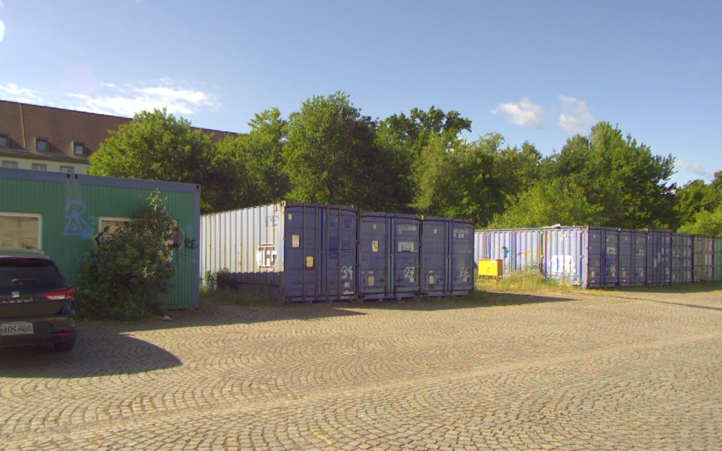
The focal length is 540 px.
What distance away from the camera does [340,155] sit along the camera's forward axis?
4072 cm

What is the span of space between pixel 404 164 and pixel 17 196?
3610cm

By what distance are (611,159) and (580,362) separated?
62009 mm

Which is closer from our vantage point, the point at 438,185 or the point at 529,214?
the point at 529,214

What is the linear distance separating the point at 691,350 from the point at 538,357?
273 centimetres

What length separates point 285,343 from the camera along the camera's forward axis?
8.55m

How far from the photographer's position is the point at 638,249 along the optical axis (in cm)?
2651

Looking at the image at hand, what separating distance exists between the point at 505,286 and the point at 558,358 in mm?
14350

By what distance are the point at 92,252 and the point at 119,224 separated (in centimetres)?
105

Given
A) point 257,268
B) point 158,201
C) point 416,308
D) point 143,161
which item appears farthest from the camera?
point 143,161

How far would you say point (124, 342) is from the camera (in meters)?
8.23

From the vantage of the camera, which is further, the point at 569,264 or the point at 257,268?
the point at 569,264

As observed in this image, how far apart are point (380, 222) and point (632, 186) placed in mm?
56826

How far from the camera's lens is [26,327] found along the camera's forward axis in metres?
6.40

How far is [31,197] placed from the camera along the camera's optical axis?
10.7 meters

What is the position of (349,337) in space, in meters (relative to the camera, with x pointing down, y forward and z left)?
(1.86, 9.28, 0.21)

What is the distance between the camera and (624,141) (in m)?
67.4

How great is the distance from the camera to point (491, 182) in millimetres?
51157

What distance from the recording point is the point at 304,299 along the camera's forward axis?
14771 mm

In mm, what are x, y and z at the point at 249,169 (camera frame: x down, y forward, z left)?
(-3786, 37707, 7917)

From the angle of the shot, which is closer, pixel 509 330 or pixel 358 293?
pixel 509 330

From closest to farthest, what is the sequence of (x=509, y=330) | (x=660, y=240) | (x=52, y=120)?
(x=509, y=330) < (x=660, y=240) < (x=52, y=120)

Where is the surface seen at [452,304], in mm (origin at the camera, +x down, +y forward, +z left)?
(2072, 14992, -2452)
